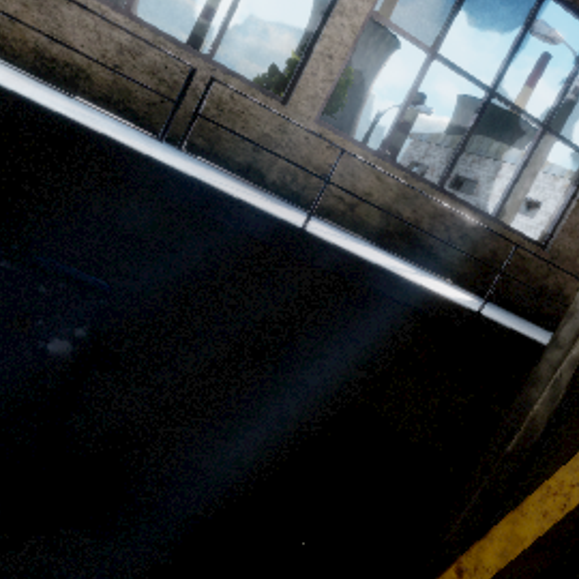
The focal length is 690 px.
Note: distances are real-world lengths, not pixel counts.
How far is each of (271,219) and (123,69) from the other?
2806mm

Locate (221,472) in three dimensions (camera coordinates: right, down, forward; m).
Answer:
(-0.84, 2.30, 8.61)

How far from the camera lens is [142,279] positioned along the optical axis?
7.50 m

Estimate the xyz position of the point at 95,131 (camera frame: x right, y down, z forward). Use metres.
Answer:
(-1.27, -1.03, 4.50)

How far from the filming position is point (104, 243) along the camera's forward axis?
7246mm

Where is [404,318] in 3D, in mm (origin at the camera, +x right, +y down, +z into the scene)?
(1457, 368, 8702)

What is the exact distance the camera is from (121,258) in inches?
289

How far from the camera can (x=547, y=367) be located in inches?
238

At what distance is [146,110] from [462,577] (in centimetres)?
515

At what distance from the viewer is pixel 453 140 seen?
155 feet

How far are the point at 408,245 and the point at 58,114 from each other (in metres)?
4.98

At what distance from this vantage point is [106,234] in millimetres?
7226

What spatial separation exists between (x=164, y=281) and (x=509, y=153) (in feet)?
124

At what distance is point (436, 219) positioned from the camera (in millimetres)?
8391

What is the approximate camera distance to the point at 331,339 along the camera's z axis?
334 inches

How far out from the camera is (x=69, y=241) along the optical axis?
7.13m
